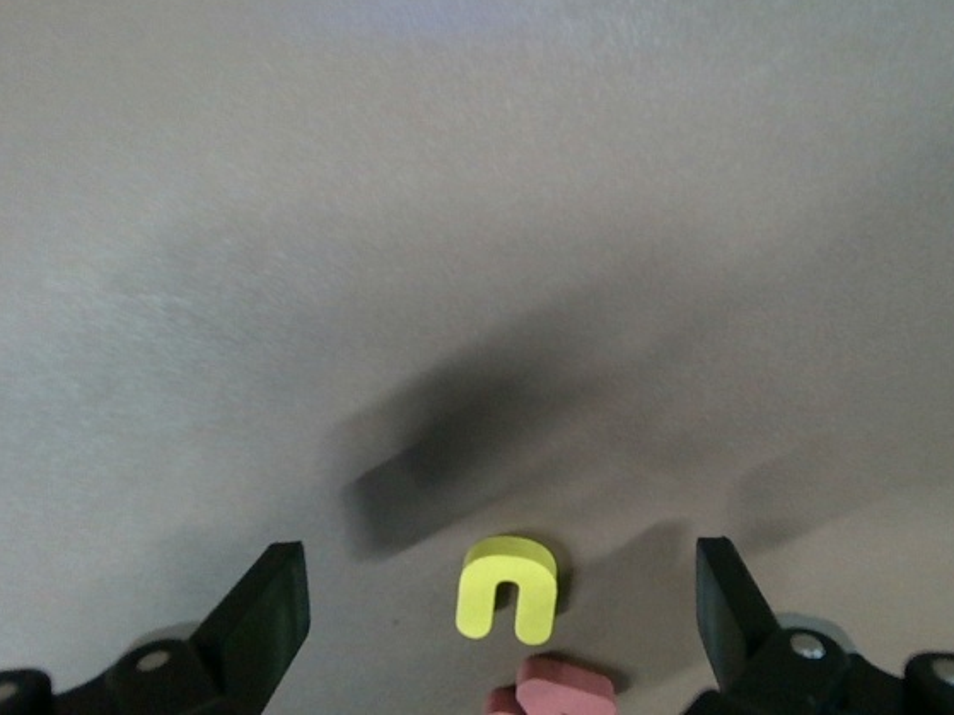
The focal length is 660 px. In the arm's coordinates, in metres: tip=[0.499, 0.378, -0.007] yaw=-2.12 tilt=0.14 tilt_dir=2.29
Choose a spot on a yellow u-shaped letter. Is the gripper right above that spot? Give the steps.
Yellow u-shaped letter: pixel (507, 567)
Going straight down, the gripper lands at: (503, 548)
Gap right in the image ≈ 0.002 m
Gap up in the image ≈ 0.000 m
Image right, in the arm's axes = (cos(yaw), sin(yaw)) = (cos(-2.12), sin(-2.12)) = (-0.522, -0.853)
Image up, in the arm's axes = (-sin(yaw), cos(yaw)) = (0.853, -0.522)
Move = gap right × image right + gap up × image up = 0.002 × (-0.522, -0.853) + 0.000 × (0.853, -0.522) = (-0.001, -0.002) m
Goal = tip + move = (0.499, 0.378) + (-0.001, -0.002) = (0.498, 0.376) m
Distance to move = √((-0.001)² + (-0.002)²) = 0.002 m
Lined up (within 0.02 m)? 0.002 < 0.02, so yes
